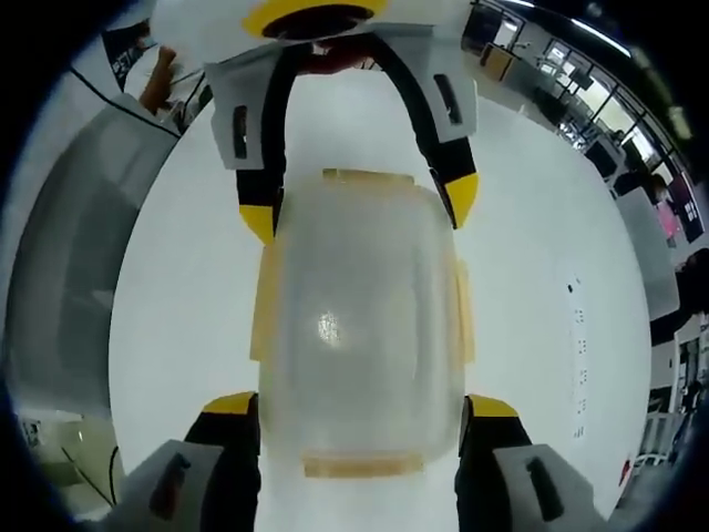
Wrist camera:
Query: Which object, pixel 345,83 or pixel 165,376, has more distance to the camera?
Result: Pixel 345,83.
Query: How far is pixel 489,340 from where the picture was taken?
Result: Approximately 19.1 centimeters.
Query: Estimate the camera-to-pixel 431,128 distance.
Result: Approximately 8.5 centimeters.
